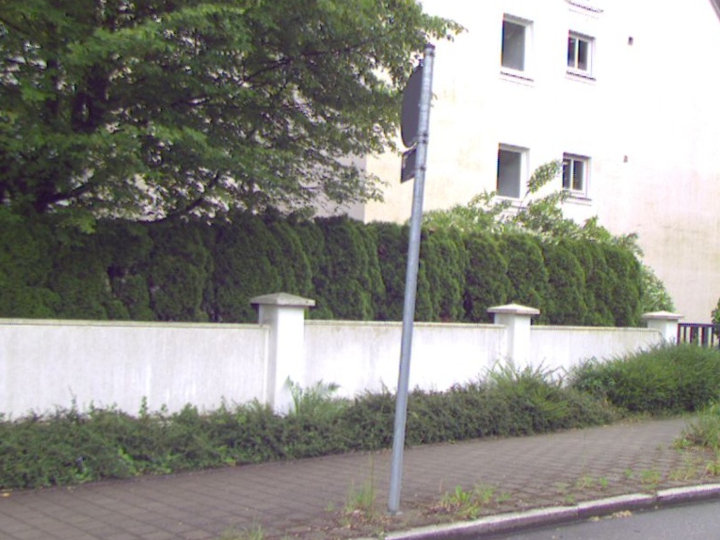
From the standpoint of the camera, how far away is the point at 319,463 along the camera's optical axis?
326 inches

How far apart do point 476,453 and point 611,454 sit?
128 centimetres

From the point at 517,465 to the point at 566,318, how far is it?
18.8ft

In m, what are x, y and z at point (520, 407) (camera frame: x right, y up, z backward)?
(1.91, -1.58, -11.08)

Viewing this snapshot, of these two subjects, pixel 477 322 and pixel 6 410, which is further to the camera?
pixel 477 322

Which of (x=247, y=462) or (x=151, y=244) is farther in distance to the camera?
(x=151, y=244)

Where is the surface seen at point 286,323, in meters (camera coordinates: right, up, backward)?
(-0.75, -0.53, -9.59)

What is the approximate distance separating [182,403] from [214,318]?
139 centimetres

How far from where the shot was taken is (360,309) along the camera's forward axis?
10.9 metres

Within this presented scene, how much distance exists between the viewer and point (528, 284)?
1312cm

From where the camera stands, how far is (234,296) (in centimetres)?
971

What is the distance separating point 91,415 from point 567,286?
7.66 meters

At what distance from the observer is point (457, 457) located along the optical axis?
8.73 meters

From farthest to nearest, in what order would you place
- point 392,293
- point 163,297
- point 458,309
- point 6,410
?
point 458,309, point 392,293, point 163,297, point 6,410

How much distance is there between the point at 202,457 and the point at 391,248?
4.34 meters

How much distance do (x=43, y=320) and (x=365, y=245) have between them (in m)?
4.27

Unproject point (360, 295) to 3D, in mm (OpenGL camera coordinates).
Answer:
(14, -292, -10884)

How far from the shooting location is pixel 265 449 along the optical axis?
28.1 ft

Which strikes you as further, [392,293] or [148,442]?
[392,293]

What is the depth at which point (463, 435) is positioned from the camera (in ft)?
33.5

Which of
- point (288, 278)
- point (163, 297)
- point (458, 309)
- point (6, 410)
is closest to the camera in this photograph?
point (6, 410)

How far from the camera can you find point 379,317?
11.5 meters

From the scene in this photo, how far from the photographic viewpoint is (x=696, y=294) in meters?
23.5
